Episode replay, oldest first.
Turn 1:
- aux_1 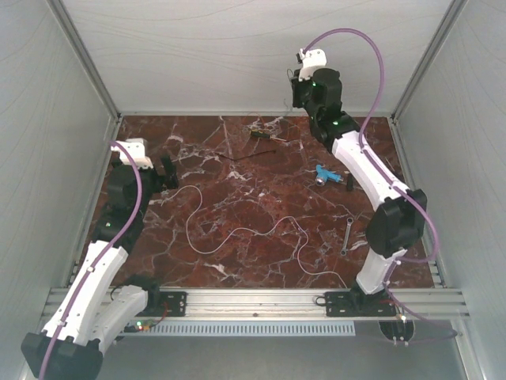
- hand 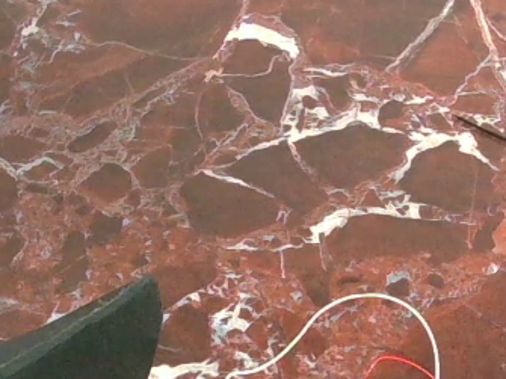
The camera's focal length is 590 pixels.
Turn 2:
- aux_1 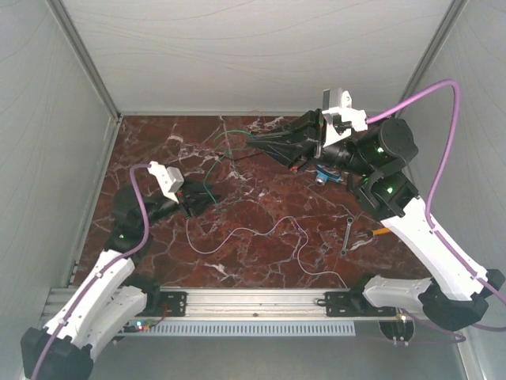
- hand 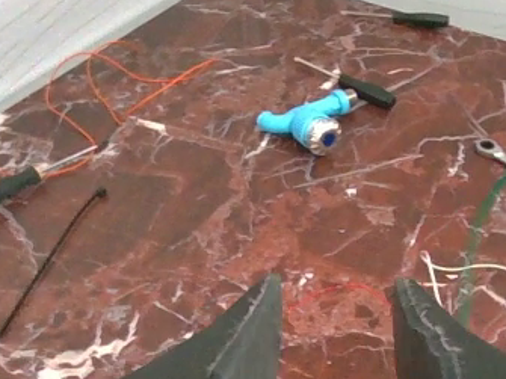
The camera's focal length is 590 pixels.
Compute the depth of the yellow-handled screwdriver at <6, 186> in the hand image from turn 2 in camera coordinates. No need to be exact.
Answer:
Approx. 567 mm
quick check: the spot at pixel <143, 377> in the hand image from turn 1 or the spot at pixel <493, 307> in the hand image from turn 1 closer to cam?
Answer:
The spot at pixel <143, 377> in the hand image from turn 1
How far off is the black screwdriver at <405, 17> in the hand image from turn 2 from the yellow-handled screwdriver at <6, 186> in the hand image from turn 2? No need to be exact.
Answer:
Approx. 519 mm
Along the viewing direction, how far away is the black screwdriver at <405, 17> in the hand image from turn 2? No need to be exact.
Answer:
Approx. 770 mm
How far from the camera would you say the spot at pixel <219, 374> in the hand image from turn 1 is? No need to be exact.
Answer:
Approx. 377 mm
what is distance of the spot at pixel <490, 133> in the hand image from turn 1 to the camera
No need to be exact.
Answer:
Approx. 456 mm
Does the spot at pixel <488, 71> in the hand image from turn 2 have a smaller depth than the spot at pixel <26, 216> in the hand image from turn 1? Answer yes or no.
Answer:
No
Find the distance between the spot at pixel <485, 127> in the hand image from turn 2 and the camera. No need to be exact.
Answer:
Approx. 611 mm
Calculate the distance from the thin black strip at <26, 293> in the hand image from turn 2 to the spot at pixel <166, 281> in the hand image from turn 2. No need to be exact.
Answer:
Approx. 110 mm
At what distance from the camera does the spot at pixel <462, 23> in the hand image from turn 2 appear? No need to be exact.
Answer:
Approx. 818 mm
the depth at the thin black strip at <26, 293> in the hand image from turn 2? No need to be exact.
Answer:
Approx. 495 mm
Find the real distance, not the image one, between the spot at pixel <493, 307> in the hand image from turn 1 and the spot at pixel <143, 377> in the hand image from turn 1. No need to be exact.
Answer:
Approx. 313 mm
